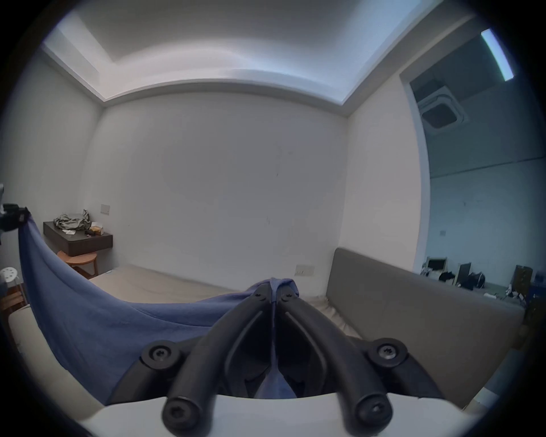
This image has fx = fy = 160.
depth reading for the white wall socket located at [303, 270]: 54.9 in
